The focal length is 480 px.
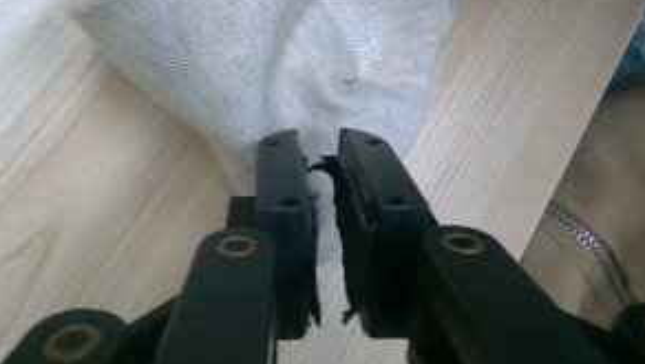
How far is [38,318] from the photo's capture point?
0.105 metres

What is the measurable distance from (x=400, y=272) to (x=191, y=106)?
1.79 inches

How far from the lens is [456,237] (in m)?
0.067

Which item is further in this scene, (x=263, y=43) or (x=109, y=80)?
(x=109, y=80)

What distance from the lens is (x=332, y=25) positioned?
115 mm

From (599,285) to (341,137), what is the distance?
5.95 inches

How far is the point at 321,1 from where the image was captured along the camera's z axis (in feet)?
0.379

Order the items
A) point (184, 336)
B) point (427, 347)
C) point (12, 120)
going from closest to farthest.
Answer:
point (184, 336), point (427, 347), point (12, 120)

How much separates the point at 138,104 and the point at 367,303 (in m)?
0.076

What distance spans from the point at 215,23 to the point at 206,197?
2.08 inches

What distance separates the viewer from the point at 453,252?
6.4 cm

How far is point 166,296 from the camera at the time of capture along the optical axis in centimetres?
11.7

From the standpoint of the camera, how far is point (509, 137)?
6.48 inches

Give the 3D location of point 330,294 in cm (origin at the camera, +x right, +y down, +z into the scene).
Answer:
(0.2, 3.2, 13.7)

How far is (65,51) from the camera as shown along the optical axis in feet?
0.354

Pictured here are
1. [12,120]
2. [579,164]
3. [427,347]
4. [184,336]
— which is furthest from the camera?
[579,164]

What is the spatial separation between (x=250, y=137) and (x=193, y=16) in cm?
2.4

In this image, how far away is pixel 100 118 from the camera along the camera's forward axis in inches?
4.38

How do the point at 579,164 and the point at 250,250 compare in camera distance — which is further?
the point at 579,164

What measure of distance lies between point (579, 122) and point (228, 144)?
0.466 feet

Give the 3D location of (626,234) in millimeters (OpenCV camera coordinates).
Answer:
(121, 21, 201)

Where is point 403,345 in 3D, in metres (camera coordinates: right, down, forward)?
(0.024, 0.049, 0.146)

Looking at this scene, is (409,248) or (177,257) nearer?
(409,248)
